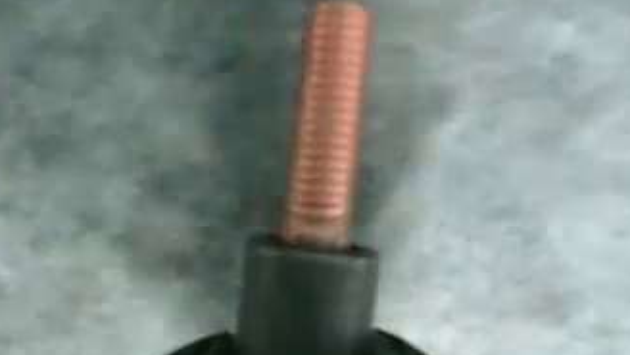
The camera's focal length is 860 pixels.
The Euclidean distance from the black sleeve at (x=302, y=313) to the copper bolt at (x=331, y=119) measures 2.7 centimeters.
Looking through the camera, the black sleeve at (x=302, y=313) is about 11.5 centimeters away.
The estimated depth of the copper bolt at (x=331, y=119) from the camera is 12.0 centimeters.
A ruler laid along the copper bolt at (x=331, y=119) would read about 3.4 centimeters.
